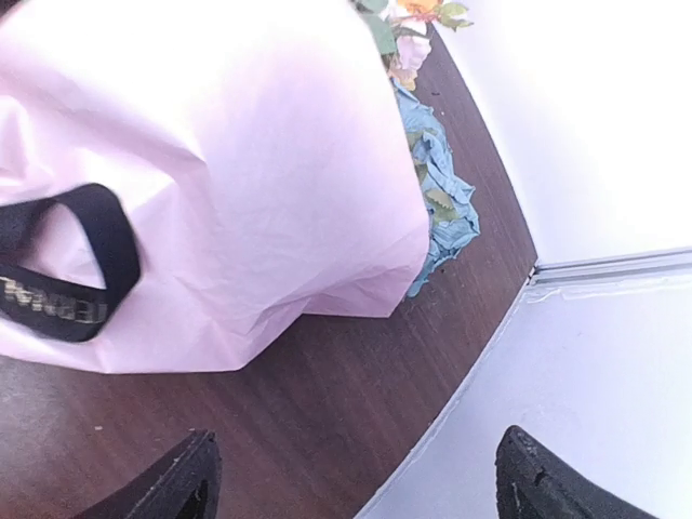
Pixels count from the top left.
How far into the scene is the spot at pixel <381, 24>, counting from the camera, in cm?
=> about 22.9 cm
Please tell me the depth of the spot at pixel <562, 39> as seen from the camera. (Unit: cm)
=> about 36.9 cm
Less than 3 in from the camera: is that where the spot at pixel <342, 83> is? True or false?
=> false
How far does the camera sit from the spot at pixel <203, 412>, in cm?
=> about 21.5 cm
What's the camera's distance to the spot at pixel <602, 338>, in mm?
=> about 392 mm
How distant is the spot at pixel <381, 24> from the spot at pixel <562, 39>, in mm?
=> about 316 mm
